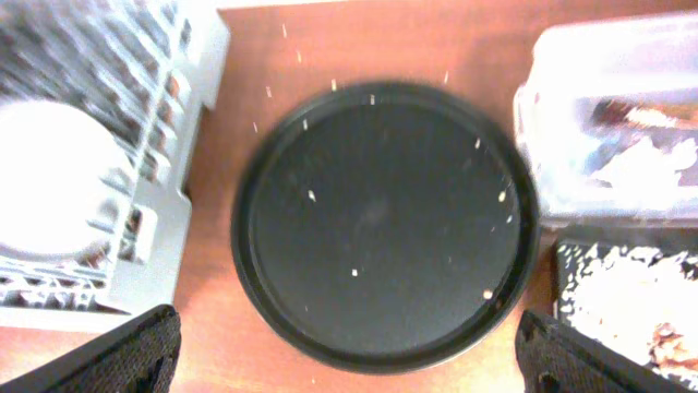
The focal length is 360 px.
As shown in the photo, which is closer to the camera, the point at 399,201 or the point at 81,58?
the point at 399,201

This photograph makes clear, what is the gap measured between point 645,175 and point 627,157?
0.027 m

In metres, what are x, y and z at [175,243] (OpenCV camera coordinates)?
(-0.223, 0.063, 0.460)

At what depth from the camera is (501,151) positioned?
17.01 inches

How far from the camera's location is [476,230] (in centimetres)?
41.0

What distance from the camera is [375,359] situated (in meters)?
0.375

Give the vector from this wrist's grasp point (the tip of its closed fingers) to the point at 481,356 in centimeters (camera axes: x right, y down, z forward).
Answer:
(14.2, 13.3, 27.3)

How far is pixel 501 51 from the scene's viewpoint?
0.498 metres

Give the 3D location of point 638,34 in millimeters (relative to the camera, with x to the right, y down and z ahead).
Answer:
(312, -172, 374)

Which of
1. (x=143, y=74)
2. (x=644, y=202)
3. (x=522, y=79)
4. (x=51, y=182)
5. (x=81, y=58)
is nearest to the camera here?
(x=644, y=202)

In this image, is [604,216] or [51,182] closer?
[604,216]

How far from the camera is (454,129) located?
1.509 feet

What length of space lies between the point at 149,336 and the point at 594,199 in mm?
382

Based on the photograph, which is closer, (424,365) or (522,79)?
(424,365)

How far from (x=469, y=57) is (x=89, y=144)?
516 millimetres

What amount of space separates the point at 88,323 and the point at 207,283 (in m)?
0.142

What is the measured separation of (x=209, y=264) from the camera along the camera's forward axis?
18.02 inches

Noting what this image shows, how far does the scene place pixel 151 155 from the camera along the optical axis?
43.7 centimetres

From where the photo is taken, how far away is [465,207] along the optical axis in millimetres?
422

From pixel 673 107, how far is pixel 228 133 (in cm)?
57.3

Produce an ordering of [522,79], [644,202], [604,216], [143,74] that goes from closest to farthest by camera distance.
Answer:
1. [644,202]
2. [604,216]
3. [522,79]
4. [143,74]

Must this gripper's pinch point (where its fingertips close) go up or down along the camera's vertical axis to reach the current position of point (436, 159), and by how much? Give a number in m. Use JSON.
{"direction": "up", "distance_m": 0.080}

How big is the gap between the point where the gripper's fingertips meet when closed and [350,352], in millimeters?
323

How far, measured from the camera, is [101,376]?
0.066 metres

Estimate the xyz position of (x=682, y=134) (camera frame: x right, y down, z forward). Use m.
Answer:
(0.383, -0.069, 0.399)

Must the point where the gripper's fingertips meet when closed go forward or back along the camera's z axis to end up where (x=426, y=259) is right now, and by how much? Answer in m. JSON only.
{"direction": "forward", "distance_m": 0.314}

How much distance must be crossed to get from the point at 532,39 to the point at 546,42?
12.4 cm
